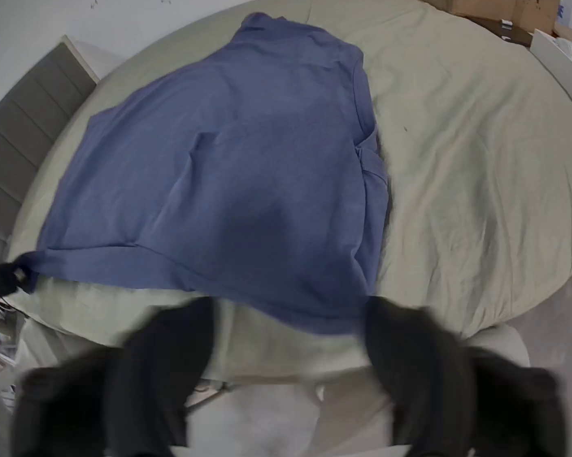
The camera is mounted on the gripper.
* **farther item, point [254, 80] vs point [452, 211]:** point [254, 80]
* **farther from camera (point [203, 135] vs point [240, 312]):** point [203, 135]
* **Euclidean point [485, 128]–point [240, 312] (centimeters):** 31
* **point [164, 196]–point [203, 135] distance (centimeters):** 9
* **estimated 3D distance, point [254, 80] to point [452, 211] (centimeters):** 28
* **point [281, 263] z-depth (centimeters):** 19
